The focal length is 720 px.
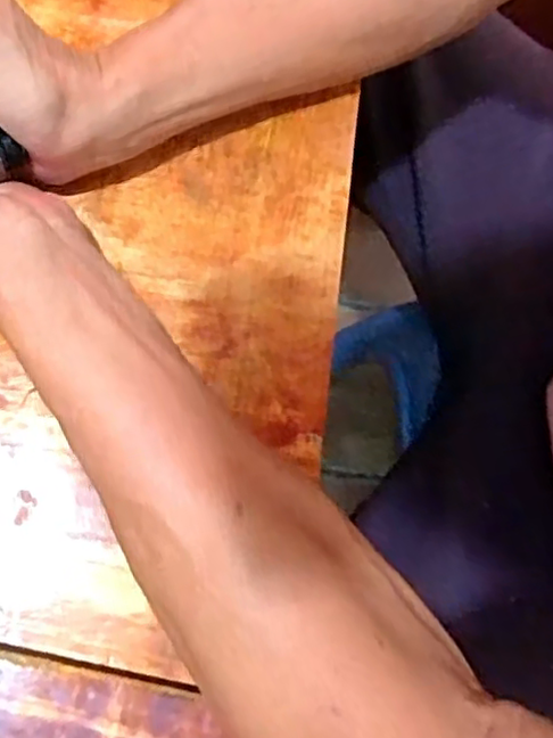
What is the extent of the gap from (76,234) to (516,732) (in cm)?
21.5

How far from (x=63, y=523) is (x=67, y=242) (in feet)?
0.387

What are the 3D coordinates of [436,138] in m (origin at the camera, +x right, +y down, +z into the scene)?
(0.110, -0.166, 0.526)

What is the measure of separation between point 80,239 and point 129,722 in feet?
0.616

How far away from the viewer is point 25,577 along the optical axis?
0.953 feet

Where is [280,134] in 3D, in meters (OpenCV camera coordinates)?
(0.001, -0.117, 0.351)

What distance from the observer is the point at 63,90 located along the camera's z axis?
0.256 meters

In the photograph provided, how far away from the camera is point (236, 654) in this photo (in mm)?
245

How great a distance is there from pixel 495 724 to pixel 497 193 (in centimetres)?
35.9

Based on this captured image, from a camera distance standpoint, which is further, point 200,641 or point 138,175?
point 138,175

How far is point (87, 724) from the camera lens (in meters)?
0.287

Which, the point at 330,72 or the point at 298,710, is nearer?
the point at 298,710

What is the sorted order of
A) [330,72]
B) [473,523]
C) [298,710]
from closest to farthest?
1. [298,710]
2. [330,72]
3. [473,523]

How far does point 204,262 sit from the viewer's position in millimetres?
330

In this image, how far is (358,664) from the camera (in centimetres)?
24.6

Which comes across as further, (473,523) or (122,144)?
(473,523)

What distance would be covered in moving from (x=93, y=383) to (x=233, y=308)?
3.78 inches

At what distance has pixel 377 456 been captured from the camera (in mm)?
980

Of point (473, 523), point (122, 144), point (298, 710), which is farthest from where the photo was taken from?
point (473, 523)

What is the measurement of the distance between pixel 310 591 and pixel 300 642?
1.5cm

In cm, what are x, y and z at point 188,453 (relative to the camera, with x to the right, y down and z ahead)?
(-3.2, 2.8, 25.6)

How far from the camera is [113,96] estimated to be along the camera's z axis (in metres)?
0.272

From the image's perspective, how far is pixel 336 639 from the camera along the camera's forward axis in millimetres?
246
